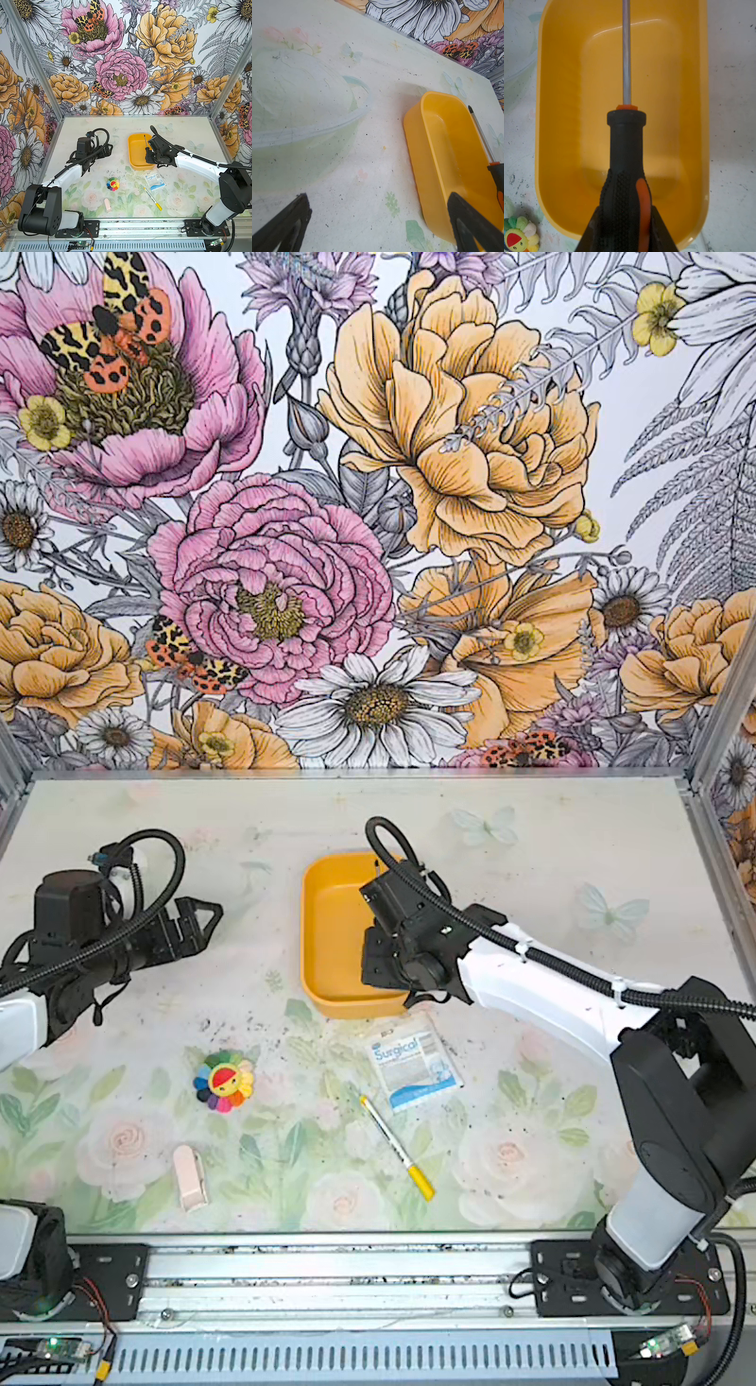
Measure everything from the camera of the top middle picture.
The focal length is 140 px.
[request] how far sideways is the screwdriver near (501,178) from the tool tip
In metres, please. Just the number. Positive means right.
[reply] 0.195
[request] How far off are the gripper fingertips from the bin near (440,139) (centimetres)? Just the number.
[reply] 28.3
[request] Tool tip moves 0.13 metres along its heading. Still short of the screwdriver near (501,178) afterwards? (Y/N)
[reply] N.
